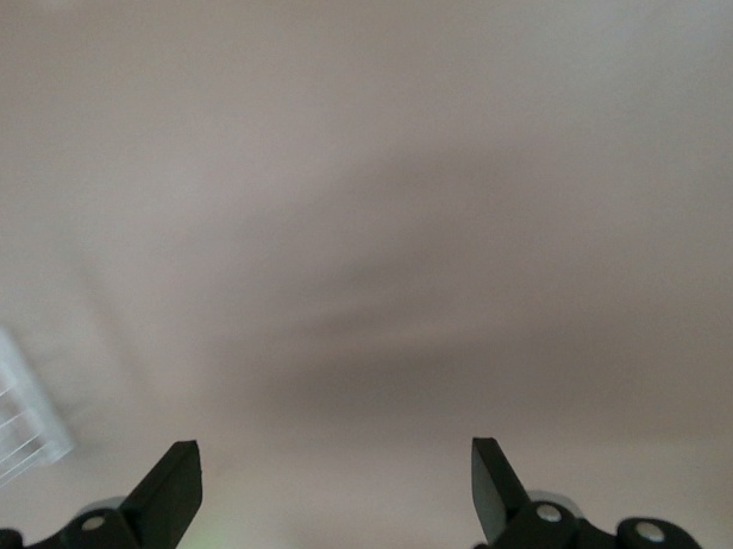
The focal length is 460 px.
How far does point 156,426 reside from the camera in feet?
1.991

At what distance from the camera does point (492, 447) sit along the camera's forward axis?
13.9cm

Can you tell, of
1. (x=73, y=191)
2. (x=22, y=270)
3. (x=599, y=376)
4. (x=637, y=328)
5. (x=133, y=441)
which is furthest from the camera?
(x=133, y=441)

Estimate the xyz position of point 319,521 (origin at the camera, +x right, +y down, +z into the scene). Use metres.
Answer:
(-0.063, 0.331, 0.609)

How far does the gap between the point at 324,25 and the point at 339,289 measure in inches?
9.76

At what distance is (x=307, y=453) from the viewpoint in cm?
57.4

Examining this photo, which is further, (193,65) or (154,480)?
(193,65)

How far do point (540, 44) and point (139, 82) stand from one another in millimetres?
380

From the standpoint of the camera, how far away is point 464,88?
38.9cm

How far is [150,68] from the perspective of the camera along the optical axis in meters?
0.456

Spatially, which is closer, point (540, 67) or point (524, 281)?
point (540, 67)

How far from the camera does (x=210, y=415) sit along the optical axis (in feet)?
1.926

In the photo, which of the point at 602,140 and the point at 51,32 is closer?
the point at 602,140

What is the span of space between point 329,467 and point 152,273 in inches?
12.53

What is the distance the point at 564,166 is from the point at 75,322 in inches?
23.64

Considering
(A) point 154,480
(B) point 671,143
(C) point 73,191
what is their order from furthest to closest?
(C) point 73,191 → (B) point 671,143 → (A) point 154,480

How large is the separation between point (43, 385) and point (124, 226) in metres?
0.309

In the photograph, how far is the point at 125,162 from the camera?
1.635ft

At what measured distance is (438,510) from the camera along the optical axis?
0.548 metres

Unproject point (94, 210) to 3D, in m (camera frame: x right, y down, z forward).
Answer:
(-0.313, -0.073, 0.527)

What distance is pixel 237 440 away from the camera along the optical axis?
0.593 m

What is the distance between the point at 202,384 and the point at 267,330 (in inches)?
4.93

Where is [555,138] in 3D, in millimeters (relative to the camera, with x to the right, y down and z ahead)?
(157, -113, 382)
